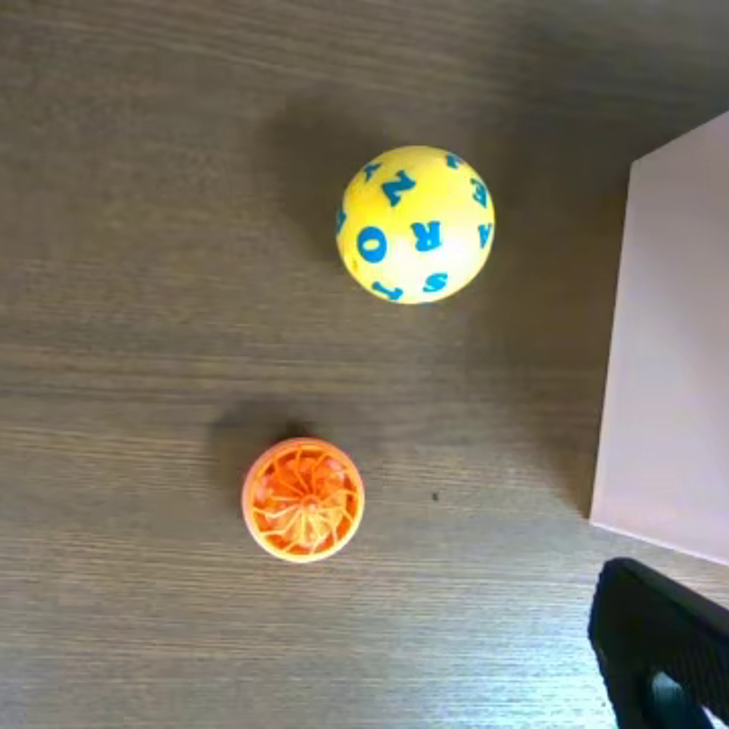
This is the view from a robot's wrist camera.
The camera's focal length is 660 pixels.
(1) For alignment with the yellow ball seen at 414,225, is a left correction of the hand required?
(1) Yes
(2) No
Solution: 2
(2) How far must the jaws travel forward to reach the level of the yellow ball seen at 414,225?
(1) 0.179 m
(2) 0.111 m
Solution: 1
